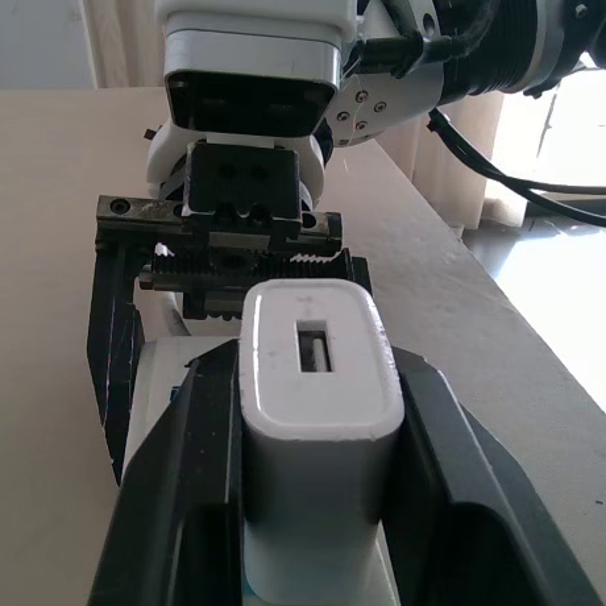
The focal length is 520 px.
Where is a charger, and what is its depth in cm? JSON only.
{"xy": [311, 436], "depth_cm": 6.7}
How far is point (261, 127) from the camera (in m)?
0.146
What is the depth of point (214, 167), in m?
0.150
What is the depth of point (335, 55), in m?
0.120
